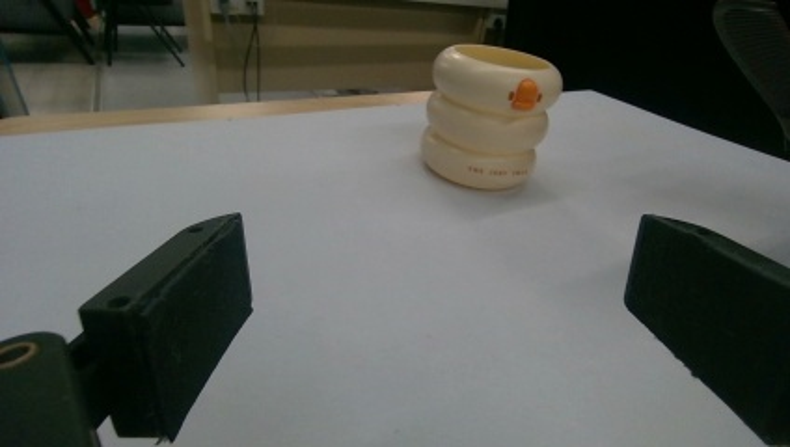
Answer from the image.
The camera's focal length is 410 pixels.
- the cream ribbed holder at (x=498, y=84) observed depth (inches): 11.4
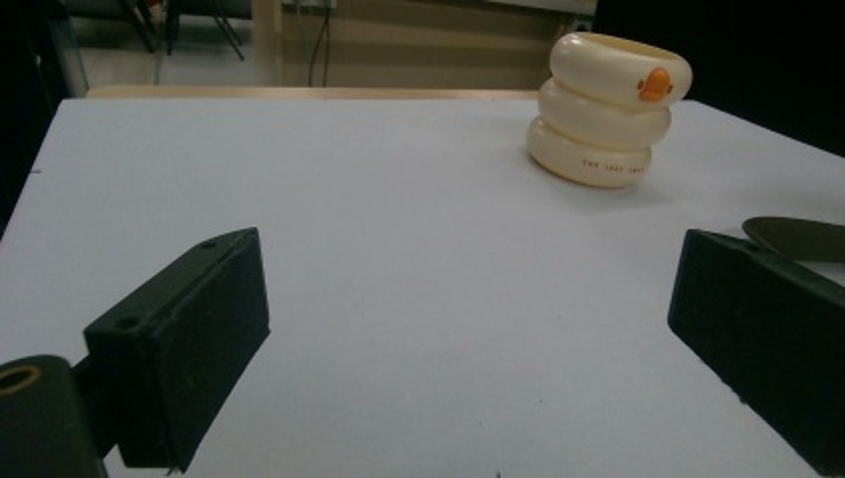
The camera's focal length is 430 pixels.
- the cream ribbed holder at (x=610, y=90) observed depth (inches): 11.8
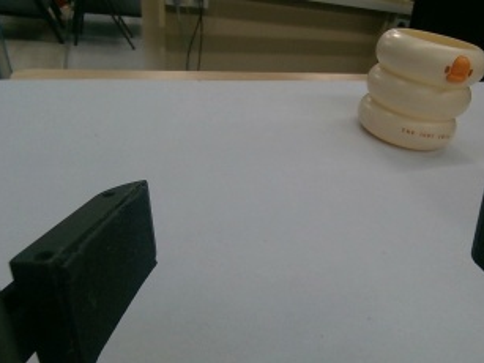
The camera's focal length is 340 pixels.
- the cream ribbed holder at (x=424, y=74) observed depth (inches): 11.8
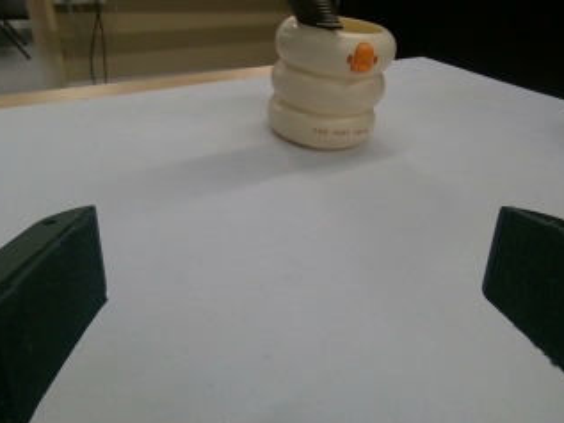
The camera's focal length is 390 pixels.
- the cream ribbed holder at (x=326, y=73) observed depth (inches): 12.2
